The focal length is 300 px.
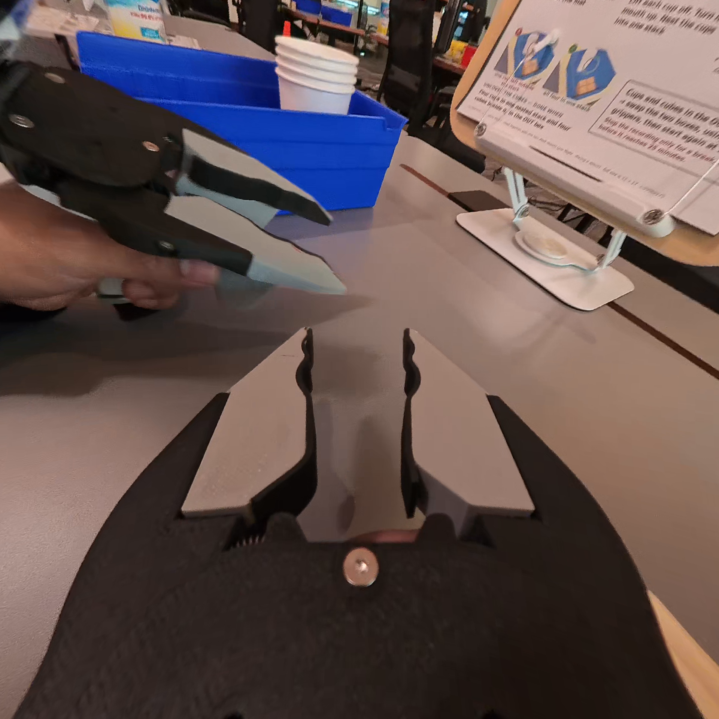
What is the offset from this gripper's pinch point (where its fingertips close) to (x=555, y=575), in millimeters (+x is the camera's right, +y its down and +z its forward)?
(35, 52, -100)

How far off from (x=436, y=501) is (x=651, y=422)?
298mm

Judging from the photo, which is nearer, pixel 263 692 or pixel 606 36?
pixel 263 692

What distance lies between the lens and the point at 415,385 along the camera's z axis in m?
0.102

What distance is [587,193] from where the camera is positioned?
27.3 centimetres

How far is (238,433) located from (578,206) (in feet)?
1.223

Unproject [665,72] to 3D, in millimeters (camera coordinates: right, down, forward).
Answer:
(249, -234, 245)

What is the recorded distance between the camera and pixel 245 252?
0.493 ft

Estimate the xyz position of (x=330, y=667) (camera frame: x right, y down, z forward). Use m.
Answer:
(-0.004, 0.041, 0.040)

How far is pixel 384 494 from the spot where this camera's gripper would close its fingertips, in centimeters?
9.7

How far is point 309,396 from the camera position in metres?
0.104

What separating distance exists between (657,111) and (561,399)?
0.827 feet

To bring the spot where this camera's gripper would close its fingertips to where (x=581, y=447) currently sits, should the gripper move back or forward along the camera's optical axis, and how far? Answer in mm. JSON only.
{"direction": "forward", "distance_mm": 72}

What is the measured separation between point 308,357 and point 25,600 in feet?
0.488

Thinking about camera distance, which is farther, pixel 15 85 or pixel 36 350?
pixel 36 350

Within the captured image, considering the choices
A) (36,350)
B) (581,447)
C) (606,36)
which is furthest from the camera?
(606,36)

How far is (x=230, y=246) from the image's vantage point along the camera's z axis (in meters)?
0.146

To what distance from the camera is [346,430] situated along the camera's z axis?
19.6 cm

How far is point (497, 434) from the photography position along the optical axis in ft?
0.261

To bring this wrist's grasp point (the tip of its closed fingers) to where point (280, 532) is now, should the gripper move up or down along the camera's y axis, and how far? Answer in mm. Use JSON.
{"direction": "down", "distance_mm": 47}

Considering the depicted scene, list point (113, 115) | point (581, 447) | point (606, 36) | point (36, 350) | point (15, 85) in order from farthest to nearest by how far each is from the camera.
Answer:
point (606, 36), point (581, 447), point (36, 350), point (113, 115), point (15, 85)

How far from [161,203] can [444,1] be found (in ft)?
18.667

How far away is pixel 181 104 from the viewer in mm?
231

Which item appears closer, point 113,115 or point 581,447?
point 113,115

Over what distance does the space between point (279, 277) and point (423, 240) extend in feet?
0.901

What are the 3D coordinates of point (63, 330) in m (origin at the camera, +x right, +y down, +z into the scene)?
(-0.198, -0.020, 0.201)

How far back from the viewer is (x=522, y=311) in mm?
327
